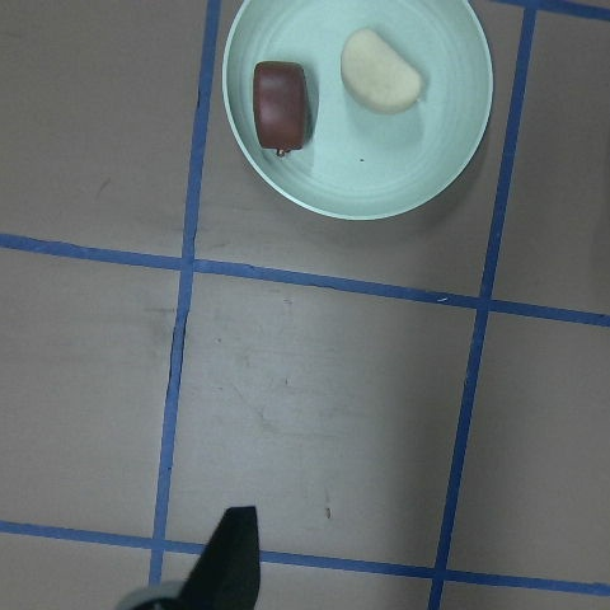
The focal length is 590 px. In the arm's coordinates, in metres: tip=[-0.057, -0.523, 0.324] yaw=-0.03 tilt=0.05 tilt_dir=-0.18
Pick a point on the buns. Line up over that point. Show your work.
Buns: at (381, 71)
Where the gripper would land: (385, 332)
Offset right in the image ≈ -0.003 m
Offset up in the image ≈ 0.200 m
Image right, in the arm's axes = (cos(yaw), sin(yaw)) = (cos(-0.03), sin(-0.03)) = (1.000, -0.030)
Image up, in the arm's axes = (-sin(yaw), cos(yaw)) = (0.030, 1.000)
Move = offset right × image right + offset up × image up = -0.003 × (1.000, -0.030) + 0.200 × (0.030, 1.000) = (0.003, 0.200) m
Target = tip + move = (-0.057, -0.523) + (0.003, 0.200) = (-0.054, -0.323) m
Distance to move = √(0.003² + 0.200²) = 0.200 m
Lined up to begin with (within 0.02 m)? 0.200 ≥ 0.02, so no
